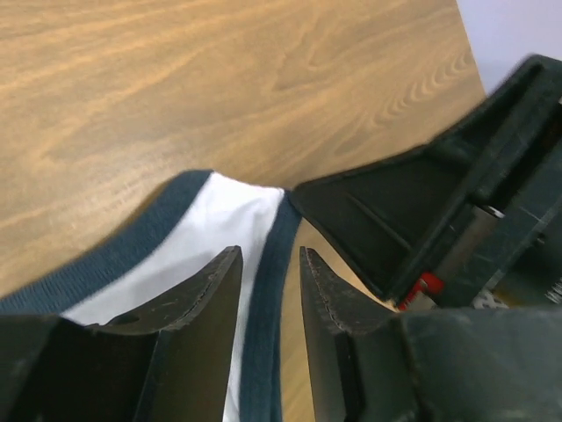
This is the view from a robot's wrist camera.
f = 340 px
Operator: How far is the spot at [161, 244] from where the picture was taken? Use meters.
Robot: 0.156 meters
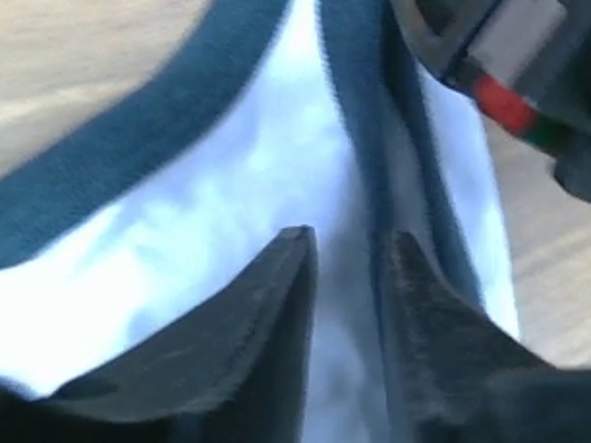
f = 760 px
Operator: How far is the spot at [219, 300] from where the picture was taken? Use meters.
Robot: 0.107 meters
